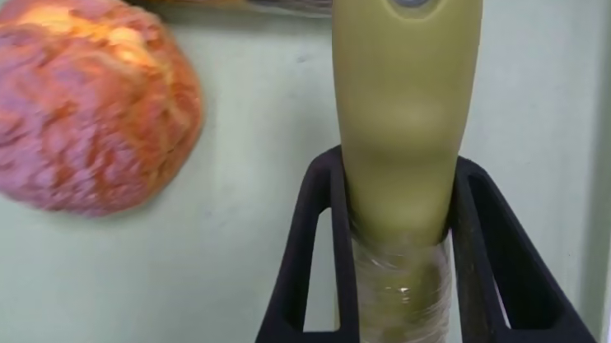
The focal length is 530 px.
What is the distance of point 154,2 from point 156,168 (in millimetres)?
67

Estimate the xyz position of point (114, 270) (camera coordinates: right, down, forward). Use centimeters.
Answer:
(-7.7, 4.0, 22.2)

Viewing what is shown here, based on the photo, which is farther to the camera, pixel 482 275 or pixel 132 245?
pixel 132 245

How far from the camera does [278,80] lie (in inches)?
7.89

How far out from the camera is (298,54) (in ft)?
0.650

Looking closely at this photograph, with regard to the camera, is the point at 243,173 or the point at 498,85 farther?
the point at 243,173

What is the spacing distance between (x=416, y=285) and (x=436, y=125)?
44 millimetres

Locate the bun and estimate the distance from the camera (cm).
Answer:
(74,100), 15.9 cm

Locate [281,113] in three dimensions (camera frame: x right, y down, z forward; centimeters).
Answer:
(-0.9, -2.1, 20.2)

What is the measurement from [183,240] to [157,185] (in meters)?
0.032

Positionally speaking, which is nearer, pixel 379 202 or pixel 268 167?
pixel 379 202

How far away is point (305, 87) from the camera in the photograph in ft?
0.652

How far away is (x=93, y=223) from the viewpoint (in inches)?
8.74

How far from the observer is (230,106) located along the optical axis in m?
0.205

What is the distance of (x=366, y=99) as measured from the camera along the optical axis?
103mm

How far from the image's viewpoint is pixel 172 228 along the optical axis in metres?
0.215

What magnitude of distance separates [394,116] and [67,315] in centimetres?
18.6

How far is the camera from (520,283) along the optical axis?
9.8cm
